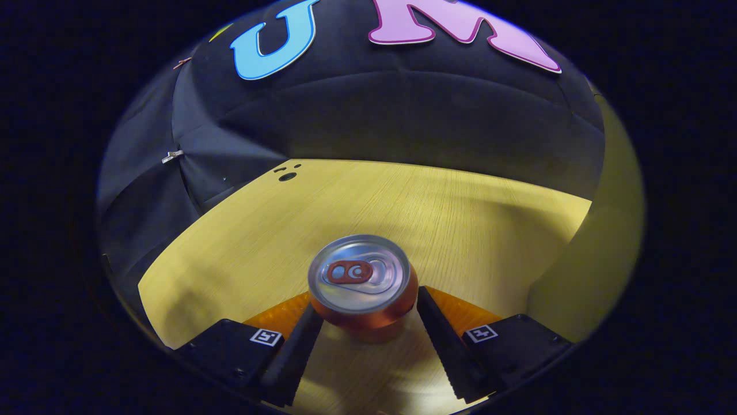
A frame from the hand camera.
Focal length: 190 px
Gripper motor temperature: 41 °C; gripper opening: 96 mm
**Is the surface at (326,283) in front of the surface at (510,305), as seen from the camera?**
yes

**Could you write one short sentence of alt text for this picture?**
A robot gripper reaches around a drink can on a pale wooden table, with colourful letters on the dark backdrop behind.

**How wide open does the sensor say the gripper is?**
96 mm

**Is the can located at (361,282) nearer to the camera than the desk located at (460,213), or the other way round?**
the can

**camera to the surface at (231,226) distance pls
Answer in inches.**
approximately 12.2 inches

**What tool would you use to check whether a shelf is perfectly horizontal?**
A spirit level

**Calculate the distance from the can located at (361,282) to the desk located at (460,213). Answer in inches.**
approximately 9.5 inches

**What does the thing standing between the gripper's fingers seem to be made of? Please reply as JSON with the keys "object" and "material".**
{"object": "drink can", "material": "metal"}

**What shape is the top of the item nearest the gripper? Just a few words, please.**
Round, like a disc

